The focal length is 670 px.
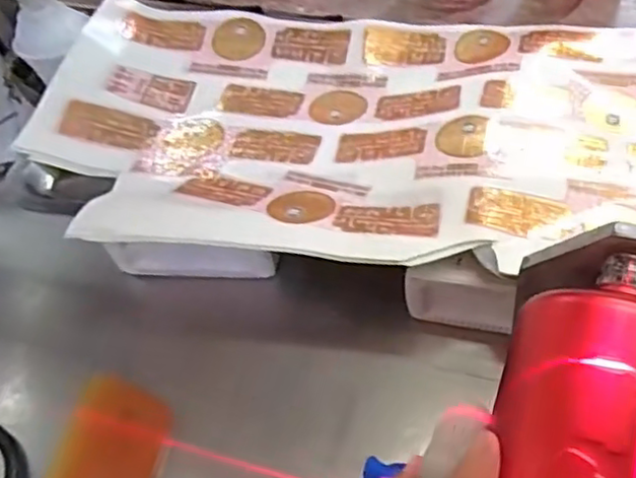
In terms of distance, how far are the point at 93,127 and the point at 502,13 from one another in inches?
13.07

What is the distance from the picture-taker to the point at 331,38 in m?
0.505

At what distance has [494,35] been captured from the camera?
1.566 feet

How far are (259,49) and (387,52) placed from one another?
97mm

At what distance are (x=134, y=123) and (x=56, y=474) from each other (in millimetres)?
226

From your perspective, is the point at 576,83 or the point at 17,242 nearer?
the point at 576,83

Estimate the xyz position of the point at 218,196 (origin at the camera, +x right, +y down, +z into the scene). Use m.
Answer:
(-0.056, -0.027, 0.430)

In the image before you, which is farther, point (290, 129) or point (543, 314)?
point (290, 129)

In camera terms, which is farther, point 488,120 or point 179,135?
point 179,135

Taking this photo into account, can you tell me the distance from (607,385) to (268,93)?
1.103ft

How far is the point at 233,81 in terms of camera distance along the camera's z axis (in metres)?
0.509

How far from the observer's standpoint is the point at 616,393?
23.5cm

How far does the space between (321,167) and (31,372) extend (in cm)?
39.6

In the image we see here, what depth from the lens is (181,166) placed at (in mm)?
459

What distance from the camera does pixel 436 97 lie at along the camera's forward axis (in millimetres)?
452

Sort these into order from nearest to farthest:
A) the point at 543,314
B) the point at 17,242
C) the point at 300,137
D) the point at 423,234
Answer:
the point at 543,314
the point at 423,234
the point at 300,137
the point at 17,242

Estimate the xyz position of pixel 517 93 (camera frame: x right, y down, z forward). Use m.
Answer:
(0.135, -0.097, 0.432)

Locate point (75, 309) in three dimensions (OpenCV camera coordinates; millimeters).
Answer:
(-223, 66, 700)

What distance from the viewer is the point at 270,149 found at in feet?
1.512

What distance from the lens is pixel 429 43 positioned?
0.488 metres

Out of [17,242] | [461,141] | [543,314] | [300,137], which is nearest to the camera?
[543,314]

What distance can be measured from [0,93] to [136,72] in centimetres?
14.1

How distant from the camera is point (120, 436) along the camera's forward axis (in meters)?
0.398
